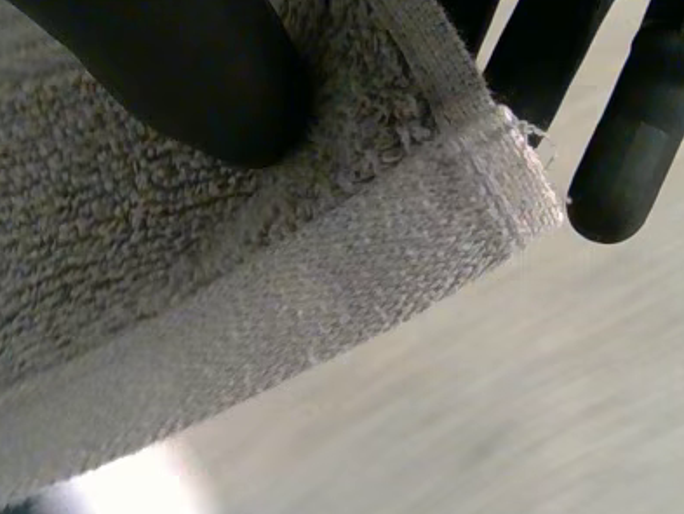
[request] Could you estimate how far the surface at [484, 480] is from the camera?
[A] 34 centimeters [B] 128 centimeters [C] 251 centimeters [D] 66 centimeters
[reply] [D] 66 centimeters
[request] Could you estimate how far the surface at [556, 485] is from the camera?
[A] 65 centimeters [B] 13 centimeters [C] 22 centimeters [D] 38 centimeters
[reply] [A] 65 centimeters
[request] Could you estimate how far the surface at [496, 488] is from the camera?
[A] 342 centimeters [B] 114 centimeters [C] 198 centimeters [D] 66 centimeters
[reply] [D] 66 centimeters
[request] Could you estimate how far the surface at [608, 445] is from the camera?
[A] 203 centimeters [B] 64 centimeters [C] 138 centimeters [D] 94 centimeters
[reply] [B] 64 centimeters
[request] Could you estimate how far the surface at [495, 439] is from the camera?
[A] 65 centimeters [B] 38 centimeters
[reply] [A] 65 centimeters
